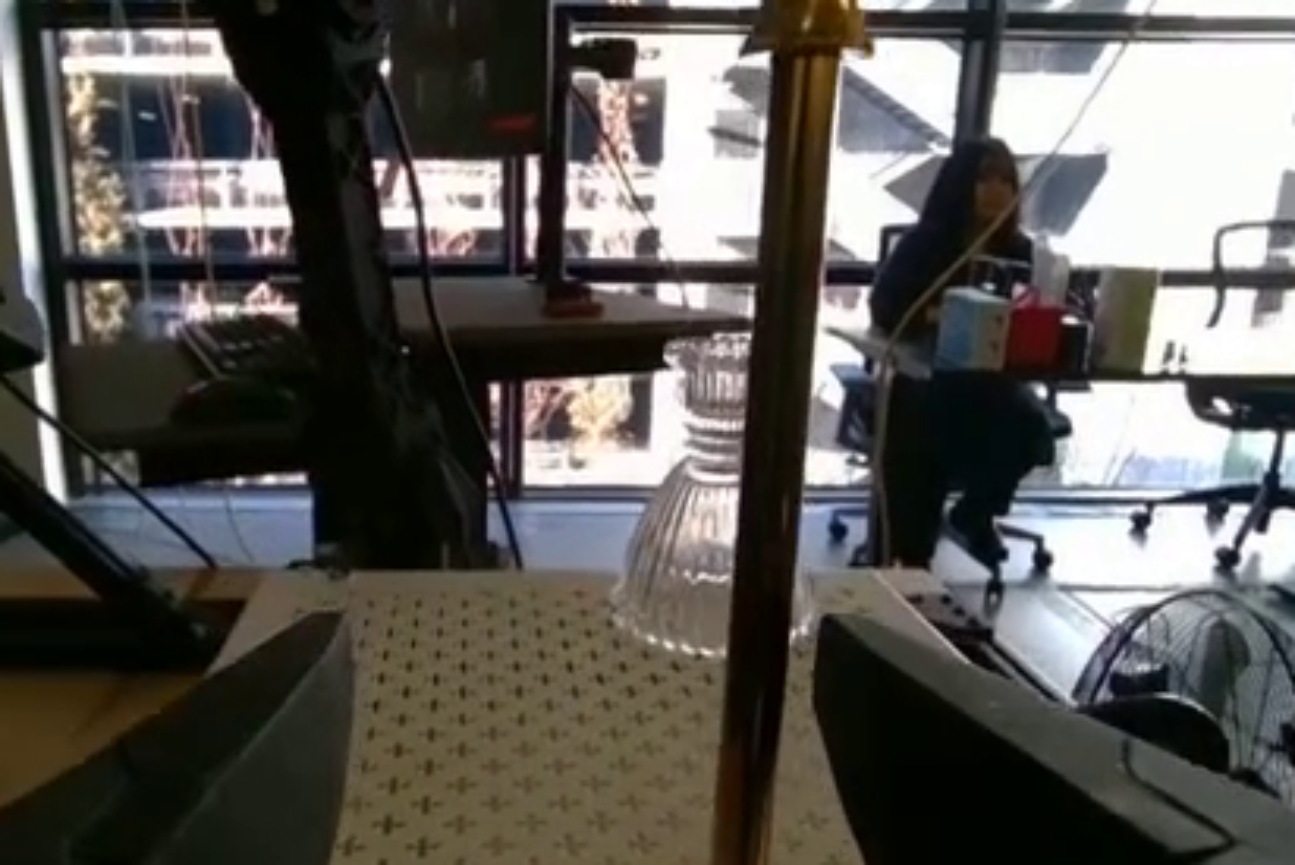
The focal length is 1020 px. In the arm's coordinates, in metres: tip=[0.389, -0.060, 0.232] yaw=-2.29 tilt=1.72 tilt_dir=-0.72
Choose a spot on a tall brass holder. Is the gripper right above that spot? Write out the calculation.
Tall brass holder: pixel (771, 476)
Where the gripper would land: below the image
Offset right in the image ≈ 0.013 m
Offset up in the image ≈ -0.012 m (measured in the arm's xy plane; from this camera angle, the point appears above the landing spot)
Image right, in the arm's axes = (cos(yaw), sin(yaw)) = (cos(-2.29), sin(-2.29)) = (-0.659, -0.752)
Image up, in the arm's axes = (-sin(yaw), cos(yaw)) = (0.752, -0.659)
Move = offset right * image right + offset up * image up = 0.013 * (-0.659, -0.752) + (-0.012) * (0.752, -0.659) = (-0.018, -0.002) m
Target = tip + move = (0.389, -0.060) + (-0.018, -0.002) = (0.371, -0.062) m
Length of the move = sqrt((-0.018)^2 + (-0.002)^2) = 0.018 m
Lined up (within 0.02 m)? 0.018 < 0.02, so yes
